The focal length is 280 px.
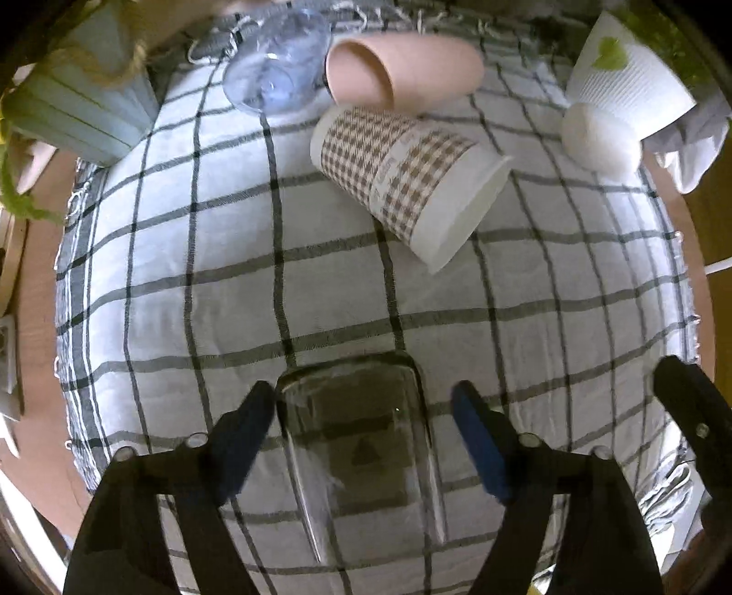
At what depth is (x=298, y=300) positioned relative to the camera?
156mm

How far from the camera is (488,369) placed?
6.07 inches

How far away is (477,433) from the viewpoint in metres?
0.083

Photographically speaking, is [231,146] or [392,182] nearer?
[392,182]

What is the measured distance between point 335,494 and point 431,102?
0.848 feet

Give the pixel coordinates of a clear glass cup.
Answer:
[362, 449]

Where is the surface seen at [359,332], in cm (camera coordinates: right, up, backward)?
(-0.2, -1.3, -15.5)

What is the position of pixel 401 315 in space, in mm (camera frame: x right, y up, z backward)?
(22, -3, -157)

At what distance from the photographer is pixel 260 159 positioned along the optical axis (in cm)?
17.0

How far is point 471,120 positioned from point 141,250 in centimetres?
28.1

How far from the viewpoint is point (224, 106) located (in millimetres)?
179

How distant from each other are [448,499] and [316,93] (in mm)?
313

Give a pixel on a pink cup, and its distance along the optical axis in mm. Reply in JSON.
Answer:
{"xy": [403, 69], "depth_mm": 117}

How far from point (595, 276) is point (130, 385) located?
0.363 metres

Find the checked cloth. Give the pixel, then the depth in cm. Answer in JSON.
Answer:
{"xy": [229, 293], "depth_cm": 15.5}

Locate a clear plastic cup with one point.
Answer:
(279, 78)

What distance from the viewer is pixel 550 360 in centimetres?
15.6

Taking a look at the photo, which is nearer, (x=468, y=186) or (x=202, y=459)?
(x=202, y=459)

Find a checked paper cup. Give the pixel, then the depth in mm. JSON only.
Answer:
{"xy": [407, 179], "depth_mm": 108}

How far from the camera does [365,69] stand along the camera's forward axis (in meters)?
0.147

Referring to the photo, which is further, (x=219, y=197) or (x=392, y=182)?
(x=219, y=197)

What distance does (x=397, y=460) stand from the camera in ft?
0.469
